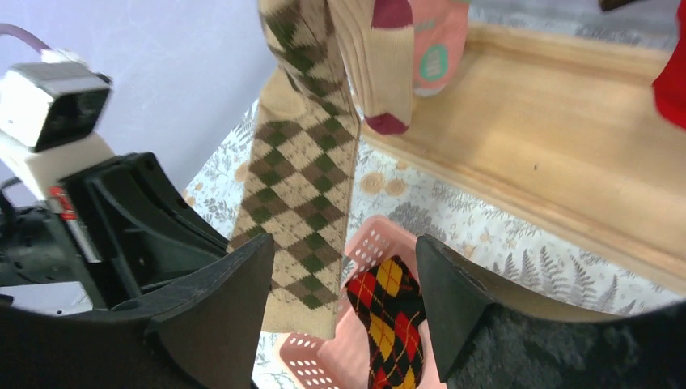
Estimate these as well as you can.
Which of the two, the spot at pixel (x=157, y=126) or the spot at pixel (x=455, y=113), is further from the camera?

the spot at pixel (x=157, y=126)

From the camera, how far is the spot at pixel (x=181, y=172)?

approx. 0.786 m

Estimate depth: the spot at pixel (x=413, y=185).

approx. 0.517 m

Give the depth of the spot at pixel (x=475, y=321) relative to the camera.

approx. 0.081 m

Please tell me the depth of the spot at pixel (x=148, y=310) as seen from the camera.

approx. 0.069 m

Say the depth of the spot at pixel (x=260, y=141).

approx. 0.245 m

